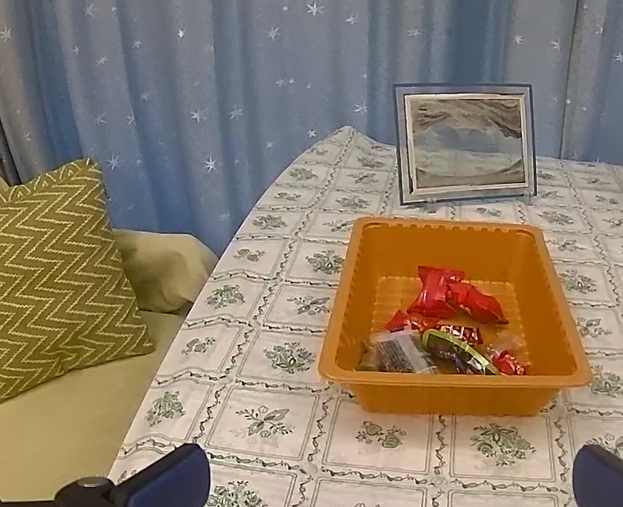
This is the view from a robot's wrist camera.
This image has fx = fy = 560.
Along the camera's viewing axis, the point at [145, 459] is 415 millimetres out.
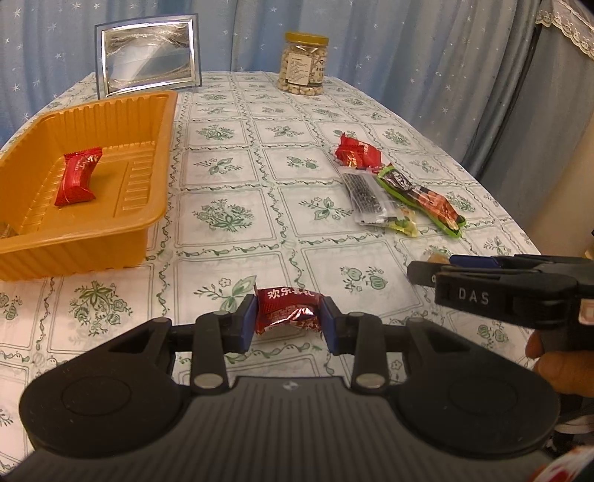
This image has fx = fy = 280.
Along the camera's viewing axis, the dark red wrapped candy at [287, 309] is 145 millimetres out.
